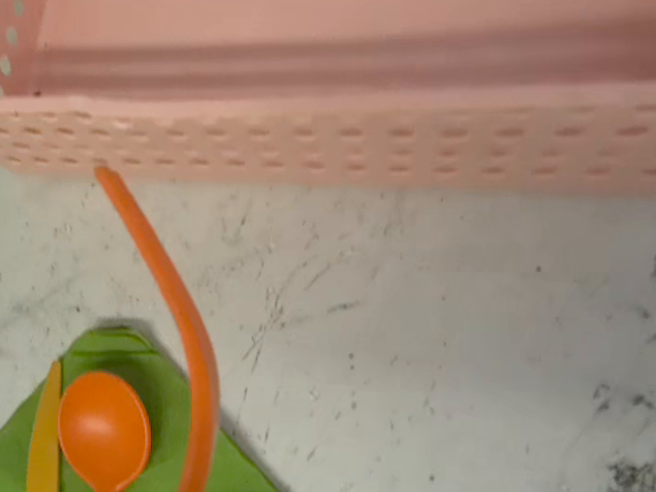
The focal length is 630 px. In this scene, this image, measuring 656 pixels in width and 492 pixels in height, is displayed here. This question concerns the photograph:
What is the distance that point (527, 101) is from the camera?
0.179 meters

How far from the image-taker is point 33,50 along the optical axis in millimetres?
292

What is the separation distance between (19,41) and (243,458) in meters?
0.211

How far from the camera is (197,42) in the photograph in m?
0.286

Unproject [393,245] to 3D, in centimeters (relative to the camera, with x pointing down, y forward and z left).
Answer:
(0.0, 25.7, -2.2)

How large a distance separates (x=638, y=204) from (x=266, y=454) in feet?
0.501

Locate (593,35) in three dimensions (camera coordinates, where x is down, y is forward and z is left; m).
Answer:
(-0.071, 0.270, -0.091)

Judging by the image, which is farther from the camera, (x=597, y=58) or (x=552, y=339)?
(x=597, y=58)

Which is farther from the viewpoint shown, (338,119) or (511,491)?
(511,491)

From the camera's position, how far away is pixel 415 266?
0.254 m

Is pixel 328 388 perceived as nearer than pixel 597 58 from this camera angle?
Yes

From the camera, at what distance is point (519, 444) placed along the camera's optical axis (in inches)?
9.25

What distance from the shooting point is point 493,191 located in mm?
260

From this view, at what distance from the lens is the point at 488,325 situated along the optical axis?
0.247 metres

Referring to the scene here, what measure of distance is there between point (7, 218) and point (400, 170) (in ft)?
0.588

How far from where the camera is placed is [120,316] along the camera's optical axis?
0.258m

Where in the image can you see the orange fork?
(204, 396)

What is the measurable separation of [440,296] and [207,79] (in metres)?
0.131
